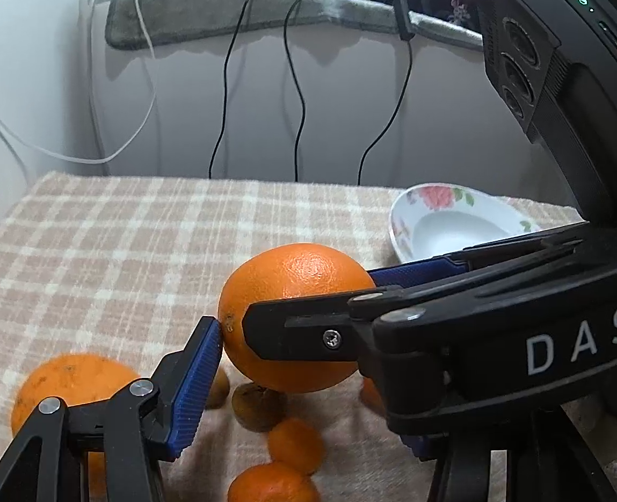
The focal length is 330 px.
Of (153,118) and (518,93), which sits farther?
(153,118)

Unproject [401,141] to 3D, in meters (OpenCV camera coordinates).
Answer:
(0.153, -0.176, 0.501)

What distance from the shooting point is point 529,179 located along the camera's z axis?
0.57 m

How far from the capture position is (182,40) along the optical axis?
13.96 inches

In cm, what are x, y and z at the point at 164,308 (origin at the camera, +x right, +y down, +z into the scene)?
(-9.3, 3.8, 19.8)

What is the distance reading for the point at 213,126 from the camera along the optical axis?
456 mm

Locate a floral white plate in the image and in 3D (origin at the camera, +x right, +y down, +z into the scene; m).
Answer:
(455, 224), at (0.137, -0.023, 0.287)

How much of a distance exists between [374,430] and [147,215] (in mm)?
240

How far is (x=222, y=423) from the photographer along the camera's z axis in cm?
15.0

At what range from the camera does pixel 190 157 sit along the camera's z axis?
48.6 cm

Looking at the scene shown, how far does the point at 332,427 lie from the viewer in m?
0.16

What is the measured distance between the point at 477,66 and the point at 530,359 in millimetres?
531

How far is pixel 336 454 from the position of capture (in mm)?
144

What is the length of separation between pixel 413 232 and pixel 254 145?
319mm

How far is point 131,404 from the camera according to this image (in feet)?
0.22

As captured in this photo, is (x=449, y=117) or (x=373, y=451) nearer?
(x=373, y=451)

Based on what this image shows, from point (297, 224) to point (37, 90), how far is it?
13.91 inches

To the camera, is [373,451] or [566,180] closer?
[566,180]
